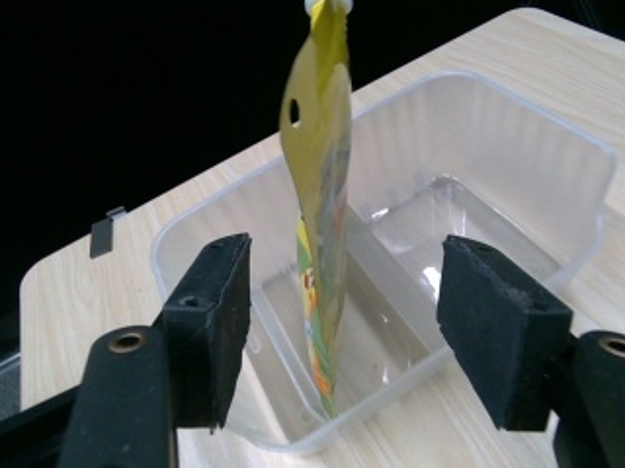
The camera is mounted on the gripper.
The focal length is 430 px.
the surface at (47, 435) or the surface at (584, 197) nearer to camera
the surface at (47, 435)

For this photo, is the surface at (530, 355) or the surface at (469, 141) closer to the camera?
the surface at (530, 355)

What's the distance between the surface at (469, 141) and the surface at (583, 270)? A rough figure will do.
0.11 metres

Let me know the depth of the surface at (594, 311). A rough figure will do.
0.26 metres

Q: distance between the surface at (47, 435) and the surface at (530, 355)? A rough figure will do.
0.08 metres

